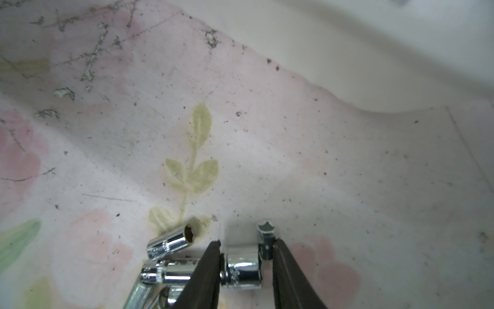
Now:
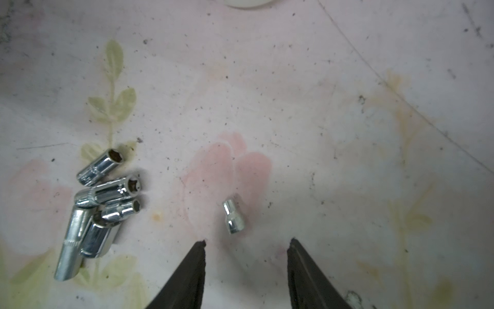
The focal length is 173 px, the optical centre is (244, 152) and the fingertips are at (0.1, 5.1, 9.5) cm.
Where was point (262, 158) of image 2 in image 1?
[351, 272]
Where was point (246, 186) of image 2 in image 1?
[327, 298]
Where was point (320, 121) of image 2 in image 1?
[427, 248]
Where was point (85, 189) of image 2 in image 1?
[151, 263]
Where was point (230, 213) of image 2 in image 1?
out of view
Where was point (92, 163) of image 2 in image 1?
[164, 236]
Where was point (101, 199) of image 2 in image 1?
[169, 281]
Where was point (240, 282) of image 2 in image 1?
out of view
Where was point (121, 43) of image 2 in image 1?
[211, 109]
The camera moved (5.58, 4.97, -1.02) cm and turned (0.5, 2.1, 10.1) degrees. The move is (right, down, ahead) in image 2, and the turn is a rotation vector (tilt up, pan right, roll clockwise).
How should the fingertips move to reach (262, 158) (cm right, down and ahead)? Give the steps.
Match in image 1: (351, 272)
Lens distortion: small
With the camera's turn undone = (351, 272) rotated by (-0.5, -2.1, -10.1) degrees = (362, 252)
Shift in x = 362 - 262 = 100 px
Pixels from centre = 362 - 244 = 118 px
Depth = (focal length * move right - pixels from centre * move ahead) / shift = (173 * 5.58 - 118 * (-1.02)) / 100 = (965.34 - (-120.36)) / 100 = 1085.7 / 100 = 10.9 cm
Right of the camera = (x - centre x) * depth / focal length = (262 - 244) * 10.9 / 173 = 1.1 cm
Down from the camera = (y - centre y) * depth / focal length = (158 - 152) * 10.9 / 173 = 0.4 cm
Offset = (right, down, depth) - fingertips = (1.1, 0.4, 10.9) - (0.1, 5.1, 9.5) = (1.0, -4.7, 1.4) cm
Between the fingers? no
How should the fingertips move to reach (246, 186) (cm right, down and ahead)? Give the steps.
Match in image 1: (327, 298)
Lens distortion: small
With the camera's turn undone = (327, 298) rotated by (-0.5, -2.1, -10.1) degrees = (344, 282)
Shift in x = 344 - 246 = 98 px
Pixels from centre = 344 - 244 = 100 px
Depth = (focal length * move right - pixels from centre * move ahead) / shift = (173 * 5.58 - 100 * (-1.02)) / 98 = (965.34 - (-102)) / 98 = 1067.34 / 98 = 10.9 cm
Right of the camera: about 0.2 cm
Down from the camera: about 2.0 cm
Offset = (right, down, depth) - fingertips = (0.2, 2.0, 10.9) - (0.1, 5.1, 9.5) = (0.1, -3.1, 1.4) cm
Between the fingers? no
